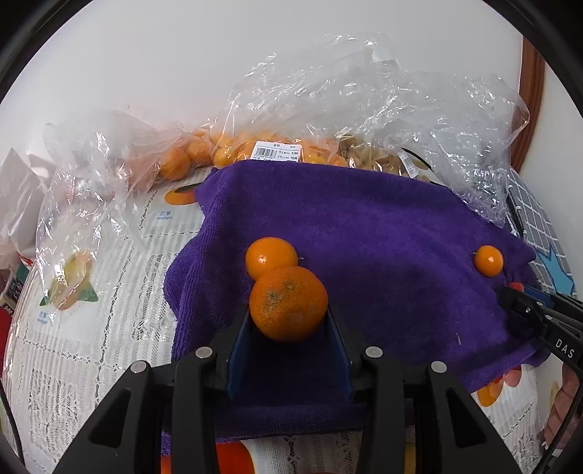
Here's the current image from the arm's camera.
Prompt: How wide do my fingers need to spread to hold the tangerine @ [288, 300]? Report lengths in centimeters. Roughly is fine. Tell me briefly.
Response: Width-wise, the tangerine @ [288, 300] comes in at 4 centimeters.

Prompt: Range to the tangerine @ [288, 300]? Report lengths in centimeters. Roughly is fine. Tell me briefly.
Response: The camera sees the tangerine @ [288, 300] at a depth of 10 centimeters.

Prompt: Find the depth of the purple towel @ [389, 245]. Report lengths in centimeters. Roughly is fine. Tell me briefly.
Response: From where the picture was taken, the purple towel @ [389, 245] is about 19 centimeters away.

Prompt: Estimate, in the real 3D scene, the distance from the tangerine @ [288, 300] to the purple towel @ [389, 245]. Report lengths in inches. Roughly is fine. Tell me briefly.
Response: The straight-line distance between the tangerine @ [288, 300] and the purple towel @ [389, 245] is 5 inches.

